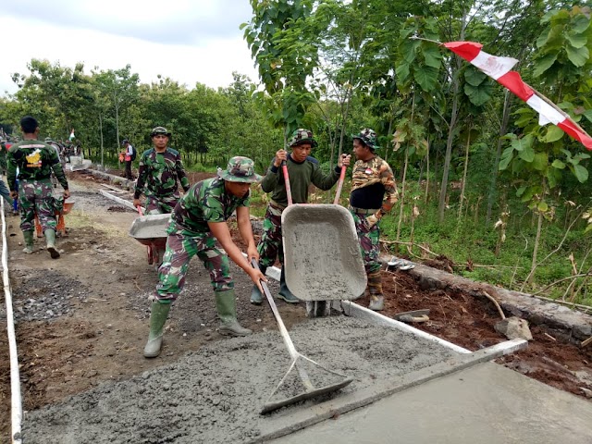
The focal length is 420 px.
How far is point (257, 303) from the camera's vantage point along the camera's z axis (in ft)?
14.0

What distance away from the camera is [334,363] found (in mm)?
2861

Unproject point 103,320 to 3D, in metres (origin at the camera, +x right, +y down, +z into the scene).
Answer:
(-1.80, 0.92, 3.90)

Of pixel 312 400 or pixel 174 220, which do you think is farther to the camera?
pixel 174 220

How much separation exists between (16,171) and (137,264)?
83.6 inches

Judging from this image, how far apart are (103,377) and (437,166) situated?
9217 millimetres

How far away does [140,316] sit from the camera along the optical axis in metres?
3.98

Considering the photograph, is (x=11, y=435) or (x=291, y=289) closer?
(x=11, y=435)

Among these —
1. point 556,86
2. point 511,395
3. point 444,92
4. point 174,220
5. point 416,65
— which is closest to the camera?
point 511,395

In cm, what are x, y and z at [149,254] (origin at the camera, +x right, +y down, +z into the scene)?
(-195, 44, 554)

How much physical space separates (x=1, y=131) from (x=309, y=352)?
2941cm

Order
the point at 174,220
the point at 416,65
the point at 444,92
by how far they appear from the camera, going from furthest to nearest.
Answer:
1. the point at 444,92
2. the point at 416,65
3. the point at 174,220

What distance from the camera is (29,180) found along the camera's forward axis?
584cm

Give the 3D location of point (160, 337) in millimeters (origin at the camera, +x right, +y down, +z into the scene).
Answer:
(-1067, 907, 3285)

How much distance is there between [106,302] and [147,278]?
0.79 meters

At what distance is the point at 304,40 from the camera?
661 centimetres

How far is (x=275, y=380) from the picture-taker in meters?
2.65

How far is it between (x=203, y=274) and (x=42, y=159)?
114 inches

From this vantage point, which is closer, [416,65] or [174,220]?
[174,220]

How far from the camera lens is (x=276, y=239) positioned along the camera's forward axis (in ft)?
13.7

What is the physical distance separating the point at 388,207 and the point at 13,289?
4151 mm

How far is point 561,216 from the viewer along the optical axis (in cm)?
774

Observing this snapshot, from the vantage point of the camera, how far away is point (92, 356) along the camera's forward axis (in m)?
3.22
